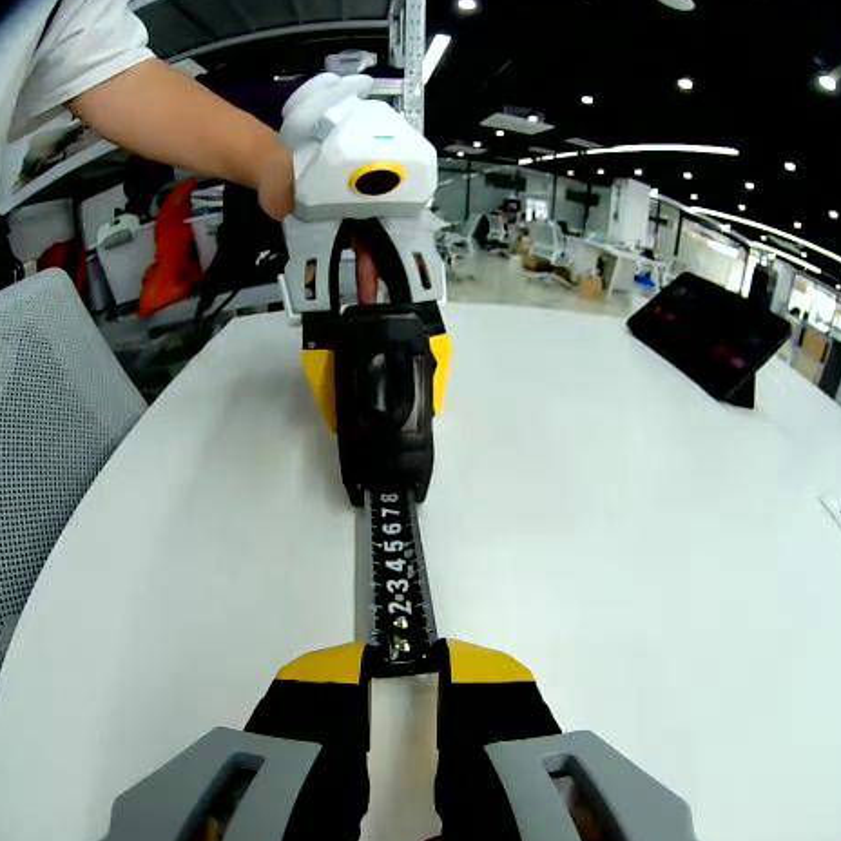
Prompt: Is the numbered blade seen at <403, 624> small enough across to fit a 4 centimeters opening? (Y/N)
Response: Y

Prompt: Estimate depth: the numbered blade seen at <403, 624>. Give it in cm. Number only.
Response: 11.9

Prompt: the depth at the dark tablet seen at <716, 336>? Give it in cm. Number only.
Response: 34.0

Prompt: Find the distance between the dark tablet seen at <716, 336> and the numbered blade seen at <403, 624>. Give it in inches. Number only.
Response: 19.1

